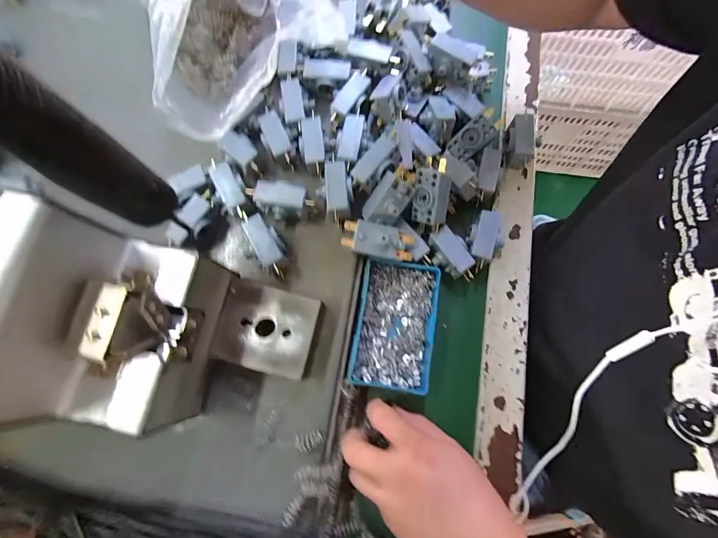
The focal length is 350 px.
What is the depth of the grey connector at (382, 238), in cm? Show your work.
Opposite edges: (340, 240), (412, 256)
Physical span ≈ 6.7 cm
Apparent span = √((412 - 340)² + (256 - 240)²) = 74 px
Distance = focal length · physical span / apparent span = 350 · 6.7 / 74 = 31.7 cm
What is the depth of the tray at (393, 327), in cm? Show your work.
Opposite edges: (403, 262), (388, 389)
Physical span ≈ 12.0 cm
Apparent span = √((403 - 388)² + (389 - 262)²) = 128 px
Distance = focal length · physical span / apparent span = 350 · 12.0 / 128 = 32.8 cm
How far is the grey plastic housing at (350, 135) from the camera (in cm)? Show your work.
Opposite edges: (354, 115), (345, 161)
Physical span ≈ 4.5 cm
Apparent span = √((354 - 345)² + (161 - 115)²) = 47 px
Distance = focal length · physical span / apparent span = 350 · 4.5 / 47 = 33.5 cm
